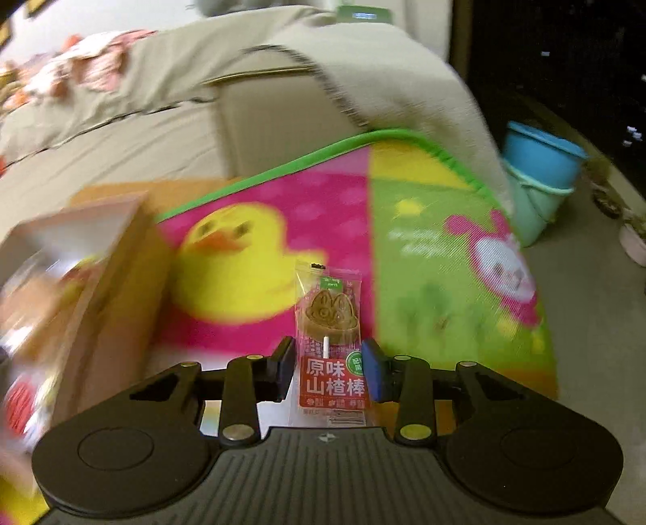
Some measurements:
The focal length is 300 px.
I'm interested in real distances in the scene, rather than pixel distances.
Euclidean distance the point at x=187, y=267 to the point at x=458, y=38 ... 603 millimeters
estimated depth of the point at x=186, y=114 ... 648 millimeters
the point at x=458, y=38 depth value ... 404 millimeters
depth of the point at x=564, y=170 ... 671 millimeters
